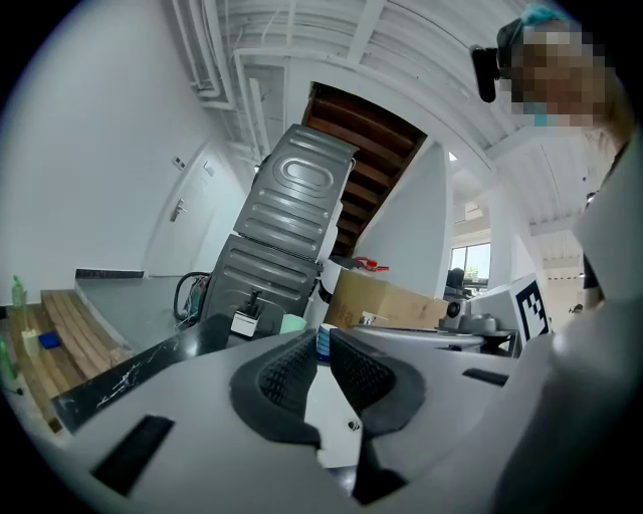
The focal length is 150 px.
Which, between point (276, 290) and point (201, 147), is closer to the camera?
point (276, 290)

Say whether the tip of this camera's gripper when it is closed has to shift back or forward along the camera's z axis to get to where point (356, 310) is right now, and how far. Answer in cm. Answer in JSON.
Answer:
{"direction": "forward", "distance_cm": 55.3}

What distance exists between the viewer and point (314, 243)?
0.78m

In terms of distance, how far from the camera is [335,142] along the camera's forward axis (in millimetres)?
847

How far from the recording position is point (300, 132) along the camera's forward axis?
2.651ft

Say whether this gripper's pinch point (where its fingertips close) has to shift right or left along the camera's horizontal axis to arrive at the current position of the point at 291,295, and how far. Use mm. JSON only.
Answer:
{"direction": "left", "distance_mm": 159}

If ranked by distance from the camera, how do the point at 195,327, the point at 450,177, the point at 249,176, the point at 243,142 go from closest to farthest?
1. the point at 195,327
2. the point at 450,177
3. the point at 243,142
4. the point at 249,176

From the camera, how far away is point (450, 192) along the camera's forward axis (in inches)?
38.95

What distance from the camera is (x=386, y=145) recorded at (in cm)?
135.6

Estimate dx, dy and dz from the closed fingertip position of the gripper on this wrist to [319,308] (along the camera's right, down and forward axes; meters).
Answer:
(-0.028, 0.437, 1.269)

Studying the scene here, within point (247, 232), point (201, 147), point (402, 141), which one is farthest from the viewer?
point (201, 147)

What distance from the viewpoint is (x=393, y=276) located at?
1380mm

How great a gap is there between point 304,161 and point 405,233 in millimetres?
1167

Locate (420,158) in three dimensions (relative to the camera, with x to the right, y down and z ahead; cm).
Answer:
(117.5, -118.1, 144.0)

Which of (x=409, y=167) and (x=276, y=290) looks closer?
(x=276, y=290)

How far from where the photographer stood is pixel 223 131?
5.456ft

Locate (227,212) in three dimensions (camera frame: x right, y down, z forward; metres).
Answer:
(-1.948, -0.915, 2.771)

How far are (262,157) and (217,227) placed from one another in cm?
159.2

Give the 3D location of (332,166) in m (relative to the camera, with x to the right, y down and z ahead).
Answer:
(0.059, -0.544, 0.831)

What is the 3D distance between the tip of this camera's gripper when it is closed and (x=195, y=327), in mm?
391

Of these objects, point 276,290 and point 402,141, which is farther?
point 402,141

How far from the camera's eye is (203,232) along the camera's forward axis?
7.311 ft

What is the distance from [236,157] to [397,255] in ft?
9.65

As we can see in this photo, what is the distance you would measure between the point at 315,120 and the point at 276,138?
78.0 centimetres

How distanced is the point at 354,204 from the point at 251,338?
1990 millimetres

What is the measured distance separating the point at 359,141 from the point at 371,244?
1.34 metres

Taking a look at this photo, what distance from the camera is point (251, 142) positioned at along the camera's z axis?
1804mm
